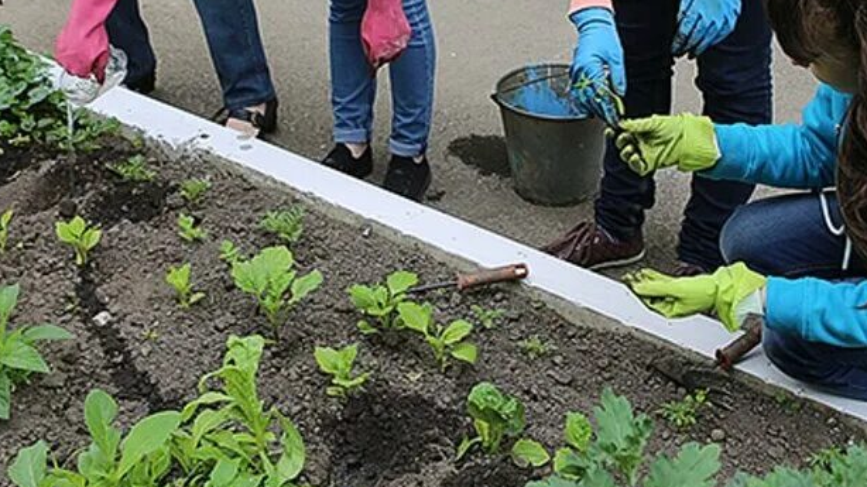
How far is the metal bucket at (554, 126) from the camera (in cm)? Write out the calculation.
Edges: (549, 62), (549, 207)
Physical span ≈ 33.0 cm
Apparent span = 207 - 62 = 145 px
Focal length ≈ 1410 px
Distance from the camera = focal length × physical span / apparent span = 1410 × 33.0 / 145 = 320.9 cm
